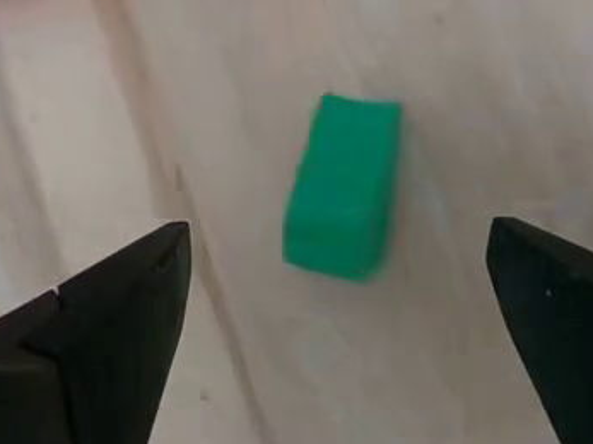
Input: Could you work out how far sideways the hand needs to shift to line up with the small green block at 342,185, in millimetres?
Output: 1 to the right
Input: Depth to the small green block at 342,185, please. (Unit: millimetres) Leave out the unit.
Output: 109
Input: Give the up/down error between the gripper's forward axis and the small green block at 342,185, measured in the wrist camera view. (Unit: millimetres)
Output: 10 up
